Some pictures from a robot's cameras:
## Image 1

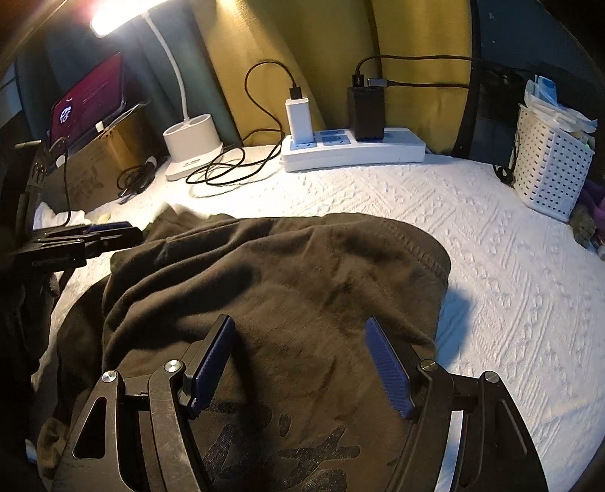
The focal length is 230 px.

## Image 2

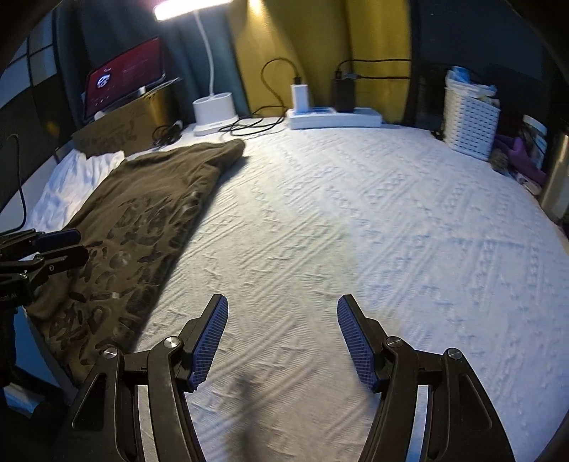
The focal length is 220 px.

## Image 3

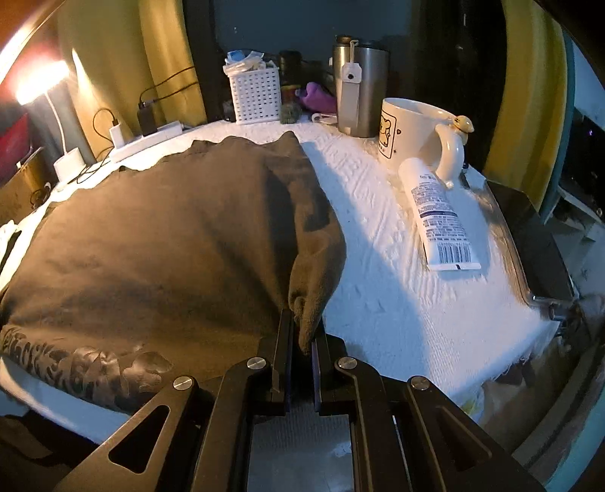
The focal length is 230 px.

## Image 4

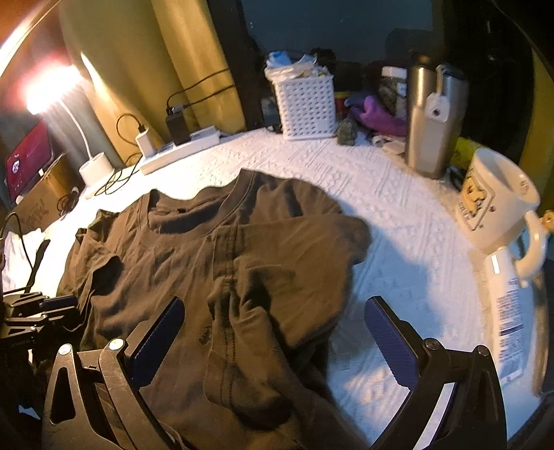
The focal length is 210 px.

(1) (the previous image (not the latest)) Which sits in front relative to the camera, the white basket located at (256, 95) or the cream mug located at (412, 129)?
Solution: It looks like the cream mug is nearer.
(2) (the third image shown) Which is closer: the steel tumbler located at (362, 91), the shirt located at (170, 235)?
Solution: The shirt is closer.
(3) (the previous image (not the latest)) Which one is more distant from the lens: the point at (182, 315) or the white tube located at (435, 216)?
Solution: That's the white tube located at (435, 216).
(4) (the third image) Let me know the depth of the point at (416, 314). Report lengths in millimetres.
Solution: I'd say 130 millimetres.
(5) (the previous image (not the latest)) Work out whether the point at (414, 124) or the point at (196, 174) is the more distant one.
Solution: The point at (196, 174) is more distant.
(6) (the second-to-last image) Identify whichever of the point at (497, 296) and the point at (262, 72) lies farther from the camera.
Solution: Farther: the point at (262, 72)
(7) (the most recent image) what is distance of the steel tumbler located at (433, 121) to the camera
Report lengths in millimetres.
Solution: The depth is 168 millimetres.
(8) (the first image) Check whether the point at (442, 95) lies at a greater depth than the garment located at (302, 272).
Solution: yes
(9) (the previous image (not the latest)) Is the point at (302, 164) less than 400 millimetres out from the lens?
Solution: yes
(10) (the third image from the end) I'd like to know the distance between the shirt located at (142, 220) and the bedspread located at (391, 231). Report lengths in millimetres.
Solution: ~256 millimetres
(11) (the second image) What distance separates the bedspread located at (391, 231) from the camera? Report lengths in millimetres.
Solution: The bedspread located at (391, 231) sits about 181 millimetres away.
